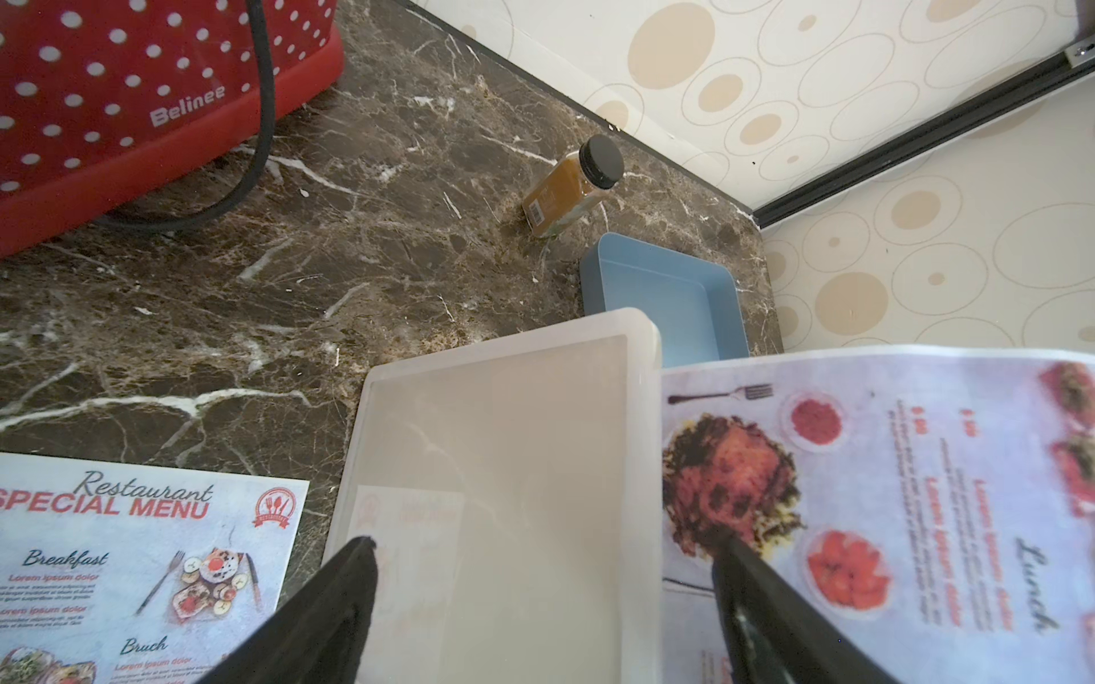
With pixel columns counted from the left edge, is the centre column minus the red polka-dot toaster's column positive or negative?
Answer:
positive
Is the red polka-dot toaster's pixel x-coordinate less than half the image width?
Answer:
yes
